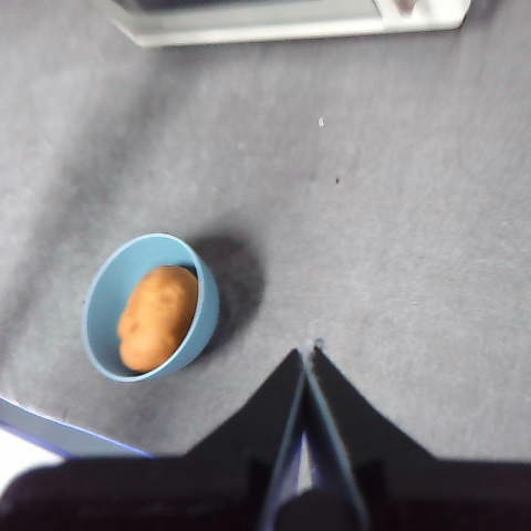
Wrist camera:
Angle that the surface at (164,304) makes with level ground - 33 deg
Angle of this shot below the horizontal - 55 deg
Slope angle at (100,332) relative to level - 74 deg
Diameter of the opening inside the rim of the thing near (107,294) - 0.114 m
